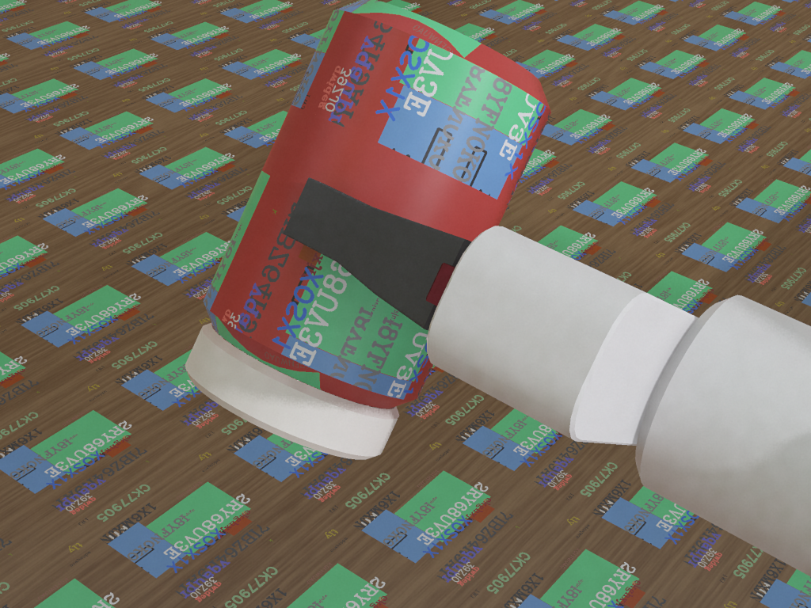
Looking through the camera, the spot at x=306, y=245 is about 29.7 centimetres away.
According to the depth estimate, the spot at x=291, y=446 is 139.9 centimetres from the camera.
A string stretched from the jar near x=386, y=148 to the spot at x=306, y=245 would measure 3.1 centimetres.
